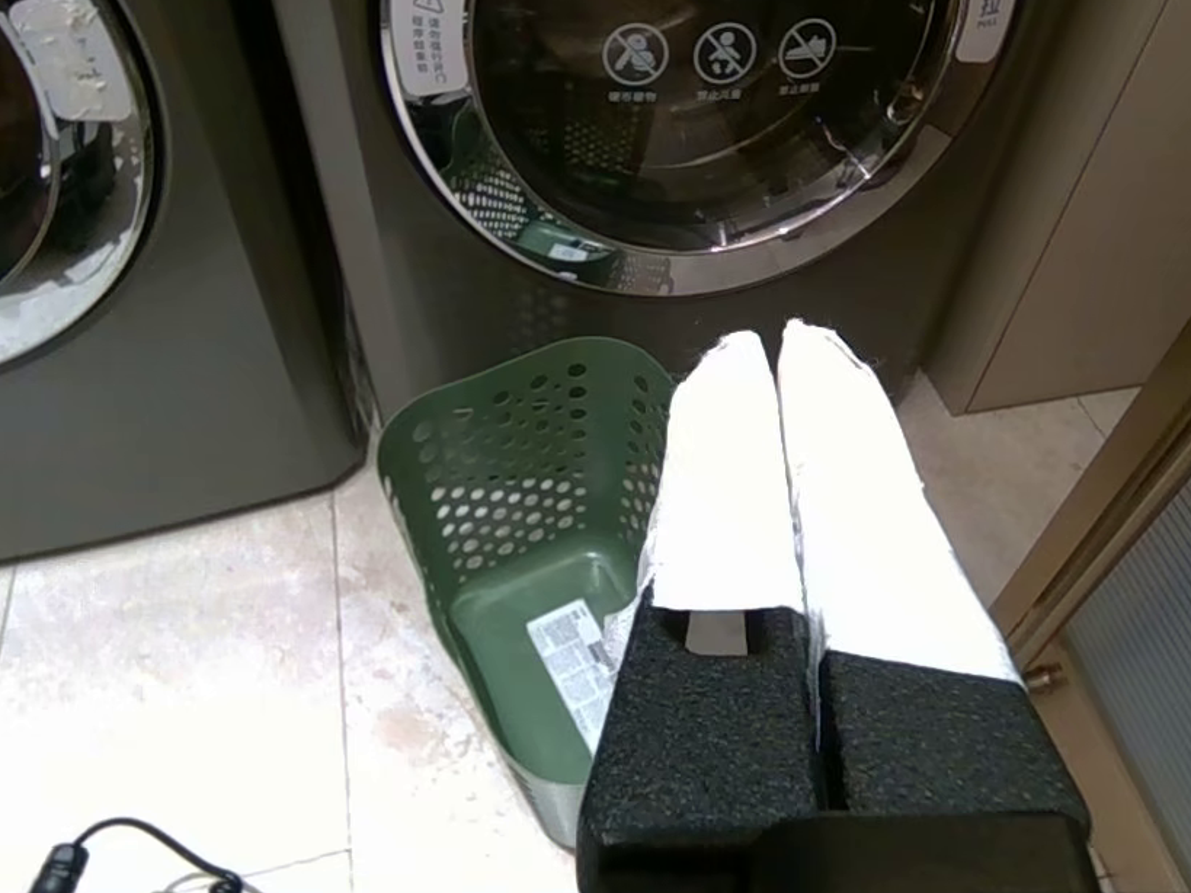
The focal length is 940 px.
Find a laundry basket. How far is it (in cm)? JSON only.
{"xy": [521, 450], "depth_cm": 93.6}
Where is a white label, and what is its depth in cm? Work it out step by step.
Location: (61, 32)
Edges: (35, 77), (113, 40)
Apparent size = √((113 − 35)² + (77 − 40)²) = 86 px
Real size ≈ 6.2 cm
Distance = focal length × real size / apparent size = 940 × 6.2 / 86 = 67.8 cm
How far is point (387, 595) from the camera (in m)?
1.031
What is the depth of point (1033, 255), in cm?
100.6
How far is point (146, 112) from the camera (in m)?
0.696
